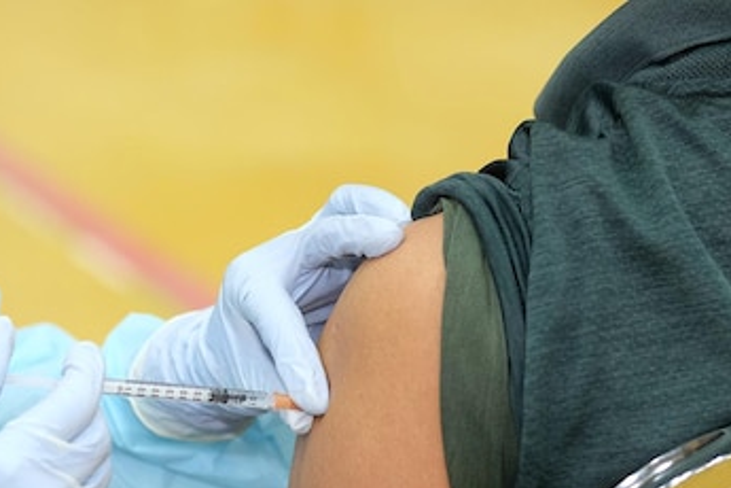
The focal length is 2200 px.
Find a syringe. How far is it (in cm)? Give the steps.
Location: (181, 393)
Edges: (9, 378), (297, 406)
Size in pixels = sqrt((297 - 9)**2 + (406 - 378)**2) = 289 px
True size ~ 12.1 cm
Depth = focal length * true size / size in pixels = 2200 * 12.1 / 289 = 92.1 cm
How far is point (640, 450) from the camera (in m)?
0.766
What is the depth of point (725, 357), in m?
0.770
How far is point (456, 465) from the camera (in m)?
0.786
